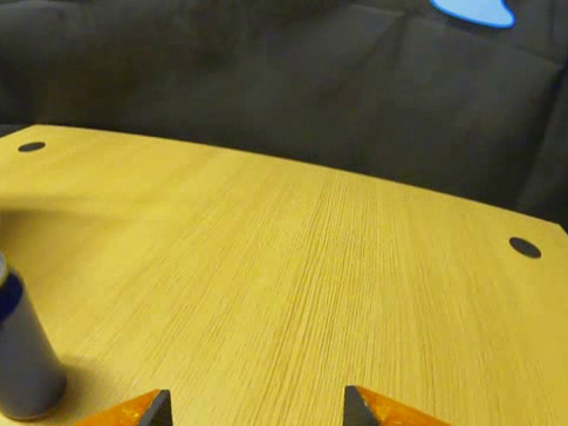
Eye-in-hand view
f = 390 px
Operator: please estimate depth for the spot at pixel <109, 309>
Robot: about 26.8 cm
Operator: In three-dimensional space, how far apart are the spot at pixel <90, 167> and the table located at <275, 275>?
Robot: about 36.6 cm
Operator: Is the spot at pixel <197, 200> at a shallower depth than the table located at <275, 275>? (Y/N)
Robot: N
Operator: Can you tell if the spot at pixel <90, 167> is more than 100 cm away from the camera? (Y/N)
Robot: N
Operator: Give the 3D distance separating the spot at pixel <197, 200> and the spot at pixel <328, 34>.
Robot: about 40.3 cm
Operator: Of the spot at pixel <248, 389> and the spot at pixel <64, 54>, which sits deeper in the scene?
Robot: the spot at pixel <64, 54>
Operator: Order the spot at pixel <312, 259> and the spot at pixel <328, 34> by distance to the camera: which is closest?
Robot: the spot at pixel <312, 259>
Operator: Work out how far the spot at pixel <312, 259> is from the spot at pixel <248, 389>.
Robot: about 17.8 cm
